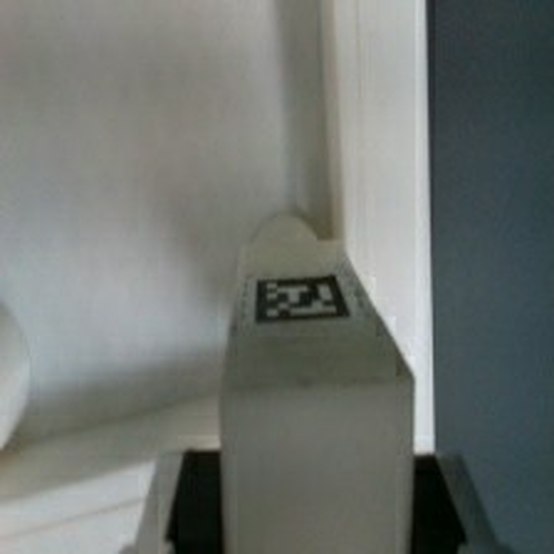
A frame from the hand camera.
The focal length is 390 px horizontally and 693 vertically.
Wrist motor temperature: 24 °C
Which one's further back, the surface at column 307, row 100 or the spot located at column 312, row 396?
That would be the surface at column 307, row 100.
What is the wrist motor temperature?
24 °C
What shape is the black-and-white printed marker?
Roughly square
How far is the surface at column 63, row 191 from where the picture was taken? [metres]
0.139 m, roughly.
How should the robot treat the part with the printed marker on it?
Avoid scratching or covering the marker, so that it stays readable.
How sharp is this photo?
It is rather soft and grainy, with blurry fine detail.
